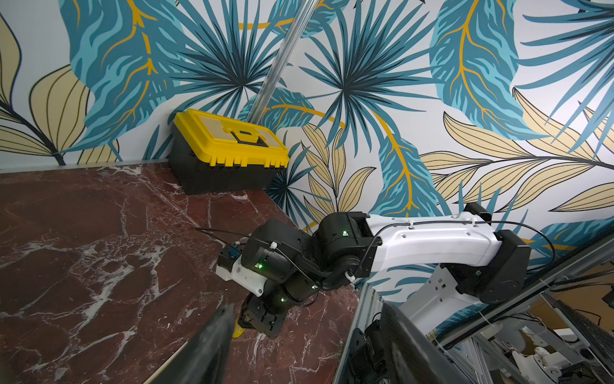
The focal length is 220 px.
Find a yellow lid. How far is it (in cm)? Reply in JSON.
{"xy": [224, 140], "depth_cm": 58.3}
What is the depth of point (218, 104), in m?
0.72
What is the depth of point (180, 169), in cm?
61.0
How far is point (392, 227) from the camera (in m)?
0.31
